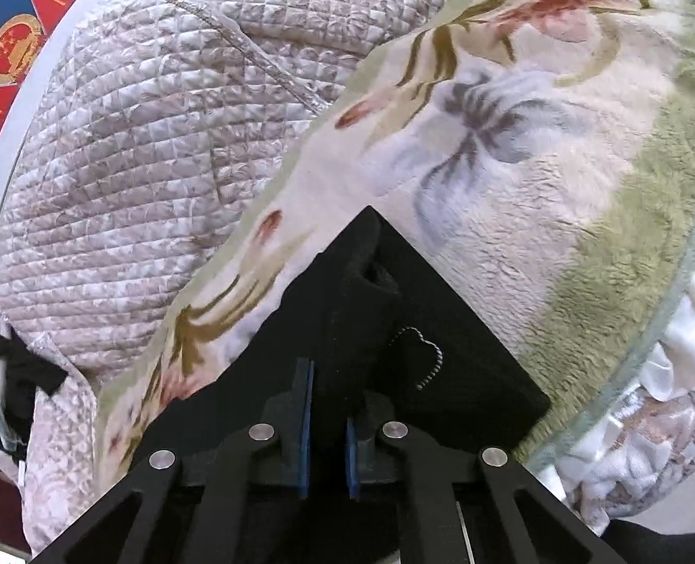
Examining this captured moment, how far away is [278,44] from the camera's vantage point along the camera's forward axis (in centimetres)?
39.2

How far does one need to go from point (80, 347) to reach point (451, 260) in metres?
0.747

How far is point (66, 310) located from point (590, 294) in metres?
0.804

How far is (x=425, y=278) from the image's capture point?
0.158m

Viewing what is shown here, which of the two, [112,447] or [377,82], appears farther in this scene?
[112,447]

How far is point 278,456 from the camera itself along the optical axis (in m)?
0.069

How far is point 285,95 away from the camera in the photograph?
1.485ft

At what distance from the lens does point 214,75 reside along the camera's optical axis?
1.251ft

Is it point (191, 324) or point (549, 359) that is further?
point (191, 324)

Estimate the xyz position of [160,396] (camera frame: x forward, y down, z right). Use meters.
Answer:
(0.365, 0.157, -0.252)

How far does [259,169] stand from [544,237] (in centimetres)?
46.5

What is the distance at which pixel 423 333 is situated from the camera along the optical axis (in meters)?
0.135

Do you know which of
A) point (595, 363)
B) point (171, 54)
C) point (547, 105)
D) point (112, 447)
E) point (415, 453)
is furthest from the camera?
point (112, 447)

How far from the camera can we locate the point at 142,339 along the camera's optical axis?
562 mm

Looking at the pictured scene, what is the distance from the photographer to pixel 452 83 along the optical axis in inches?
10.09

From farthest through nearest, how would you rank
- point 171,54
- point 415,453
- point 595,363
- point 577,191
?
point 171,54, point 577,191, point 595,363, point 415,453

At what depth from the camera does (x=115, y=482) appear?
1.199ft

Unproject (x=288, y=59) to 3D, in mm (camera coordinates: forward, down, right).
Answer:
(415, -352, -86)

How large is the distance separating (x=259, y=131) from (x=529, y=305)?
1.573 feet

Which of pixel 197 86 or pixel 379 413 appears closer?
pixel 379 413

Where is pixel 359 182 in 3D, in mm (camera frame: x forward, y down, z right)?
(299, -95, 12)

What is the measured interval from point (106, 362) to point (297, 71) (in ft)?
2.325

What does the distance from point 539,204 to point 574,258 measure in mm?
38
